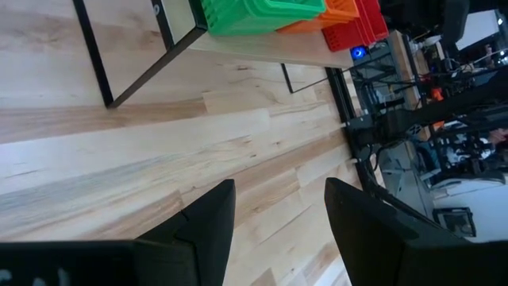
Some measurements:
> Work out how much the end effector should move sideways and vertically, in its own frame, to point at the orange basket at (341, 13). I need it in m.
You'd move 0.088 metres to the right and 0.099 metres up.
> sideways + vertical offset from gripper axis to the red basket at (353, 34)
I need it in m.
In the gripper's frame, pointing the fingers straight at the red basket at (353, 34) calls for a shift of 0.139 metres to the right and 0.082 metres up.
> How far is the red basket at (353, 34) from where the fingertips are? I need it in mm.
370 millimetres, roughly.
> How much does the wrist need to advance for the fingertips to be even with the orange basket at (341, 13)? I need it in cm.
Looks like 23.5 centimetres.
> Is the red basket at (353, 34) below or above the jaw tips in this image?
In the image, the red basket at (353, 34) is above the jaw tips.
